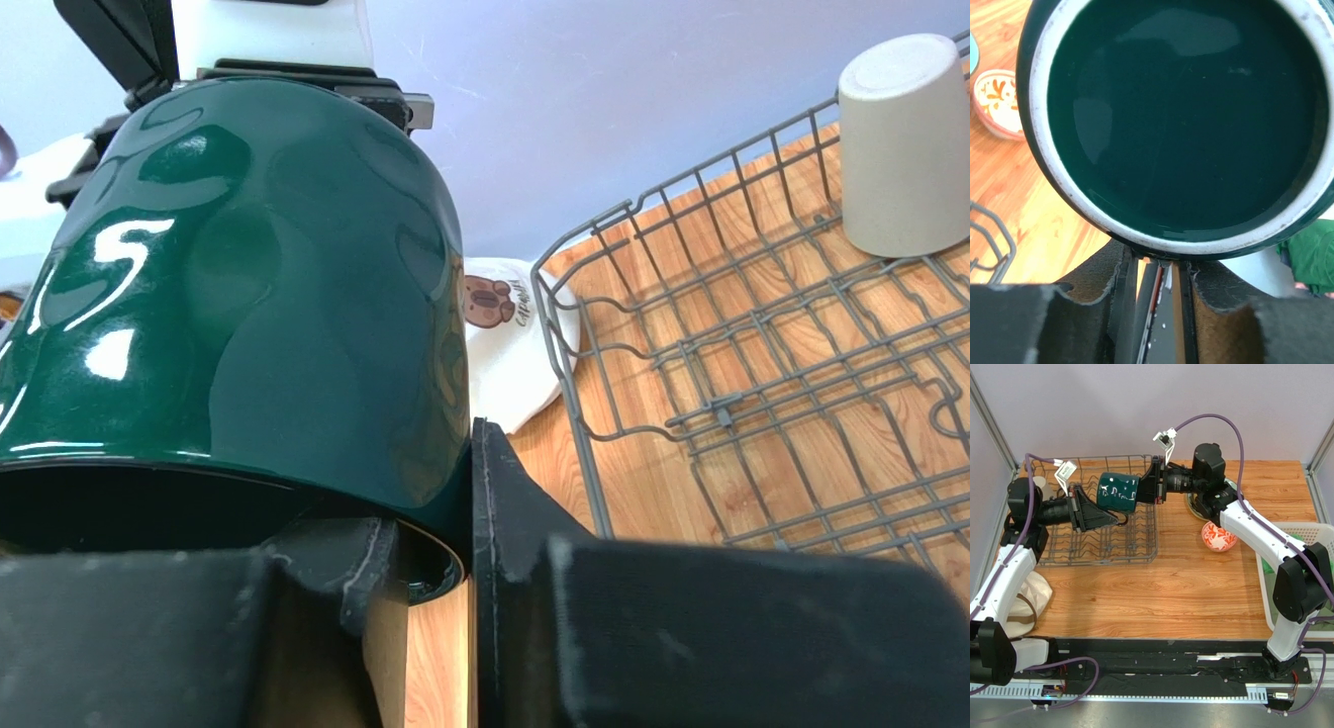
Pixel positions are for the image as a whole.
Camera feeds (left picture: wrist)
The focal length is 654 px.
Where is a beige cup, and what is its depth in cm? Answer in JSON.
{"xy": [906, 144], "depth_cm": 40.5}
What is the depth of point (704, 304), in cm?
54.7
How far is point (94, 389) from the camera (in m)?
0.09
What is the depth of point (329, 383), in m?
0.10
